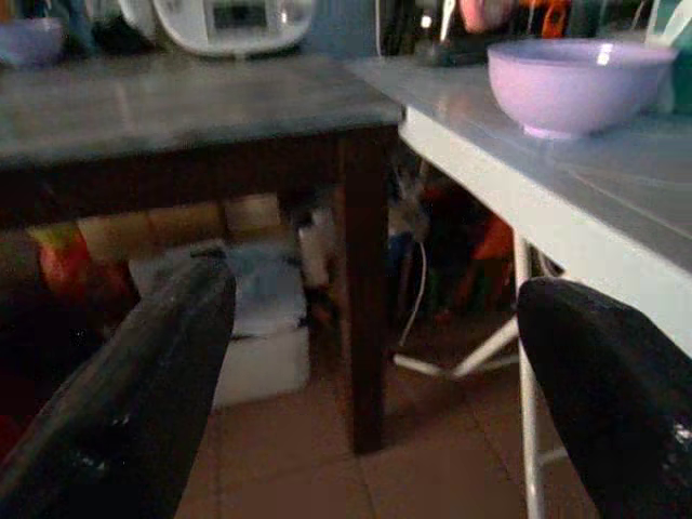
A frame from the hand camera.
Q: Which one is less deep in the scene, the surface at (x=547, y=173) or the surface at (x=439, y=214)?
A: The surface at (x=547, y=173).
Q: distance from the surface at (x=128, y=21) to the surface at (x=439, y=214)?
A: About 770 millimeters.
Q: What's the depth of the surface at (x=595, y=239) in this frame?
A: About 246 millimeters.
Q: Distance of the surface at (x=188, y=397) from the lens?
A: About 74 millimeters.
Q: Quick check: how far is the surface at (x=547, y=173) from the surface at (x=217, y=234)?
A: About 879 millimeters.
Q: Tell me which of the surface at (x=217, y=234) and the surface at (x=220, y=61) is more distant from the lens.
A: The surface at (x=217, y=234).
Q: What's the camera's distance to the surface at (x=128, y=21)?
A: About 894 millimeters.
